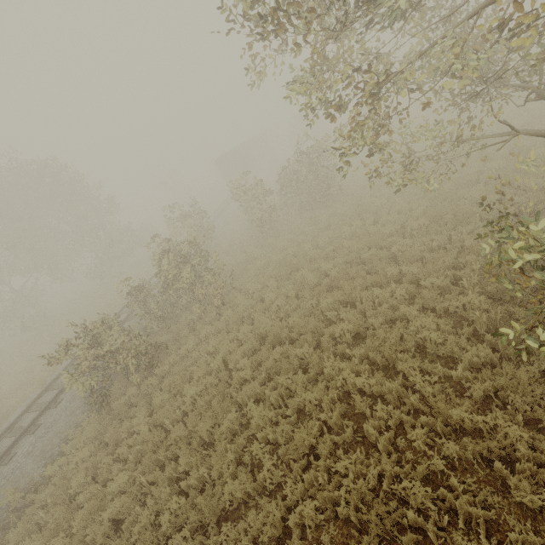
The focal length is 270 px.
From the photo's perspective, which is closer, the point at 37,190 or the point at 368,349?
the point at 368,349

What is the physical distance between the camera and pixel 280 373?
27.0 feet

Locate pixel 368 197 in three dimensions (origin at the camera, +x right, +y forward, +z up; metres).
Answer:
(5.66, 16.11, 4.46)

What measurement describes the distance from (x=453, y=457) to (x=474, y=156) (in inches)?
573

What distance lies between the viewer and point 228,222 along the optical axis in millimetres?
24984

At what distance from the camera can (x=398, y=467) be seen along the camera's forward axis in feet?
15.9

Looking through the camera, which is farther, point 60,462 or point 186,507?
point 60,462

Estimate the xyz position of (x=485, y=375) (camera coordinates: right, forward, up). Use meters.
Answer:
(4.13, 5.28, -2.01)

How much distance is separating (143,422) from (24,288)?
25440mm

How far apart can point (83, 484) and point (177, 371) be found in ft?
12.5

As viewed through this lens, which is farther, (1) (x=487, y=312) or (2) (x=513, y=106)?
(2) (x=513, y=106)

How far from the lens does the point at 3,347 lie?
80.2 ft

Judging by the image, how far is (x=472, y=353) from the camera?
5.95 metres

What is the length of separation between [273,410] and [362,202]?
1276 centimetres

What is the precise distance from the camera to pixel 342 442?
592 cm

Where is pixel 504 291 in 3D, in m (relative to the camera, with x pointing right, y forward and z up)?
(5.90, 6.93, -0.49)

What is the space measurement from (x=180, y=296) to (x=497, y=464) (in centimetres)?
1281

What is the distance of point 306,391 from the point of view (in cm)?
692

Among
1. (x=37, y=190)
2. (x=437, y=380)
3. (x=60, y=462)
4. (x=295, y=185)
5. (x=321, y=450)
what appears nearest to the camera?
(x=321, y=450)

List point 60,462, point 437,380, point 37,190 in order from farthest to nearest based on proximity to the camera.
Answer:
point 37,190, point 60,462, point 437,380

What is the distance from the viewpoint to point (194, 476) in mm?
6402

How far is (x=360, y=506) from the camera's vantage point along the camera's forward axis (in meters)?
4.65

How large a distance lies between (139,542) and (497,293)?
10.1 metres
